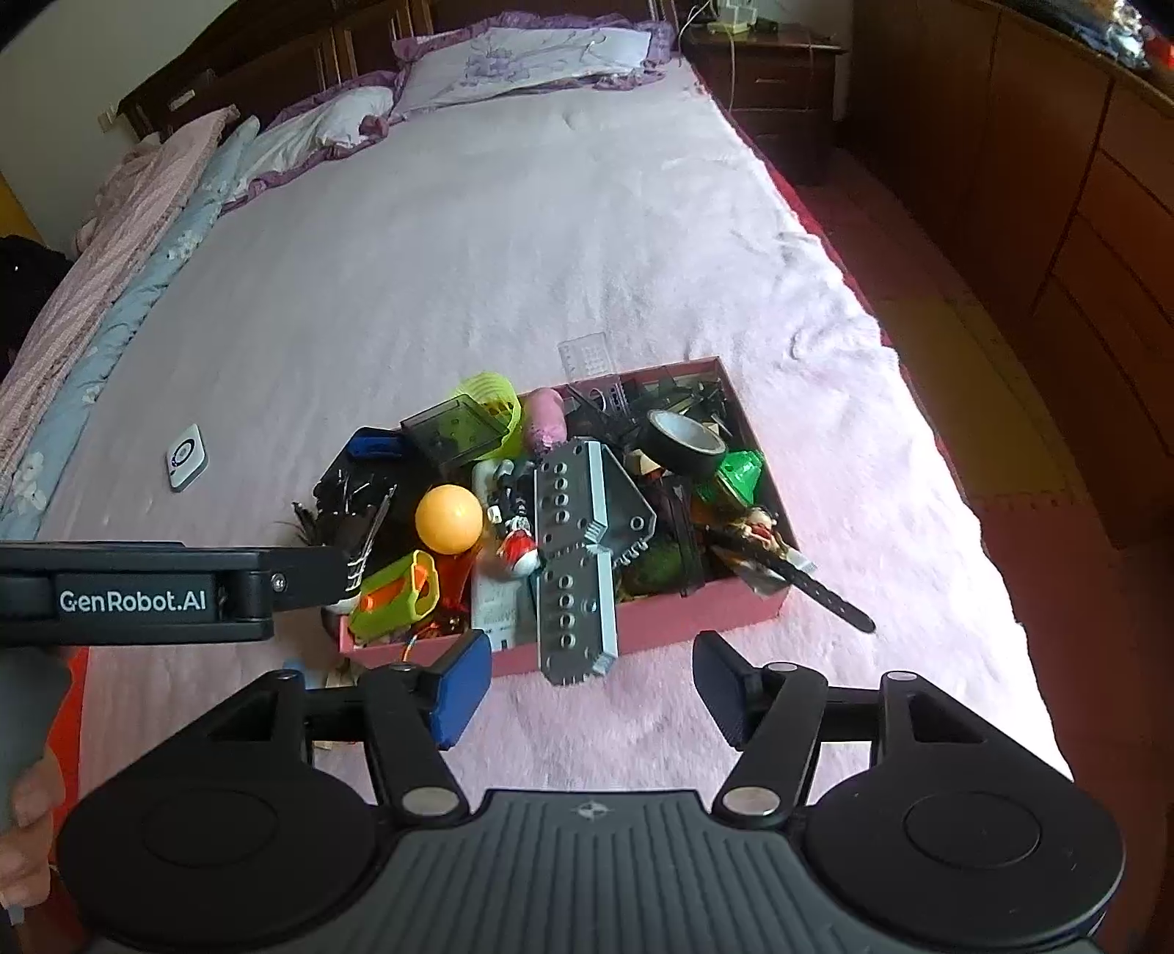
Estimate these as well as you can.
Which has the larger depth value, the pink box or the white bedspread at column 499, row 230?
white bedspread
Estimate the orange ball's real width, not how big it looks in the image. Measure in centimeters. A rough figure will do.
4
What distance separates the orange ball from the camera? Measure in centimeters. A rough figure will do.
29
